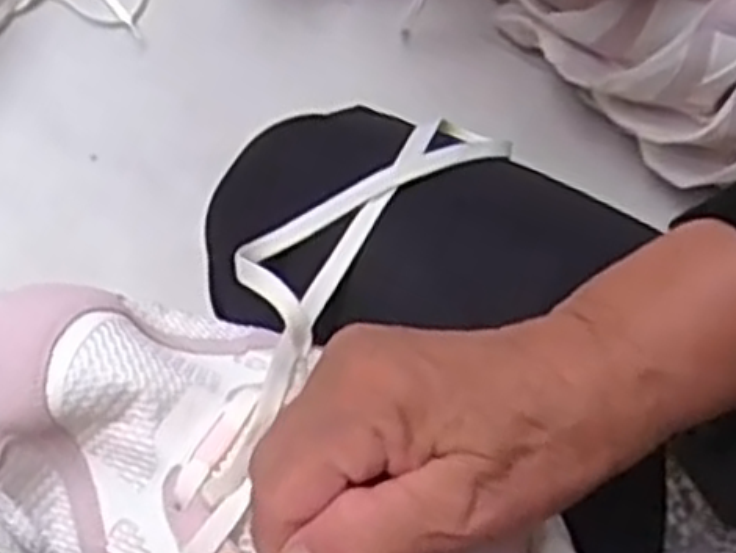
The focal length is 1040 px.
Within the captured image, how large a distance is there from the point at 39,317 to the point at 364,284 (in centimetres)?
12.9

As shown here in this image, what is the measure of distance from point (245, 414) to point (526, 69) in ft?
1.969

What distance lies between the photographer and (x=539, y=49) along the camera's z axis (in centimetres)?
85.7

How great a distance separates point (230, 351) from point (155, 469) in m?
0.062

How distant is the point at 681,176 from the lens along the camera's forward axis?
83.2 centimetres

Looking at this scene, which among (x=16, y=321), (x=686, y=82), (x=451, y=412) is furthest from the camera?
(x=686, y=82)

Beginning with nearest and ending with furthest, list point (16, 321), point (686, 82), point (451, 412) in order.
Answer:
point (451, 412) → point (16, 321) → point (686, 82)

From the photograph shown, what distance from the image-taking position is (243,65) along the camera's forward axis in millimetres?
869

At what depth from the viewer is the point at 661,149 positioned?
2.720ft

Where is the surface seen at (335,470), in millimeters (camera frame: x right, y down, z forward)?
(-9, 50, 270)

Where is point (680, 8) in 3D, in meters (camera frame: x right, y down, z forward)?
(0.217, -0.188, 0.770)

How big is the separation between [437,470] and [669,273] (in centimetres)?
8.2

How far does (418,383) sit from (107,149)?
60.9 cm

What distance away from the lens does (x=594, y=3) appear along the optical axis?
2.587 ft

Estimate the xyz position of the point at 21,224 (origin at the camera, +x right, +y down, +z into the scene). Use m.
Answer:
(-0.273, -0.041, 0.792)

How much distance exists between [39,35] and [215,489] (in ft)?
2.065

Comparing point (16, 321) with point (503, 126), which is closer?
point (16, 321)

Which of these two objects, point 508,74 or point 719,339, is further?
point 508,74

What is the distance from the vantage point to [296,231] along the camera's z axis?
41.1 centimetres

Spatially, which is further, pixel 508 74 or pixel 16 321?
pixel 508 74

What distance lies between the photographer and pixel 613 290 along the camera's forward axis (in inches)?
11.59

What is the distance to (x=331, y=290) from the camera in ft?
1.314

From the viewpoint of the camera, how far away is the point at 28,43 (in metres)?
0.841
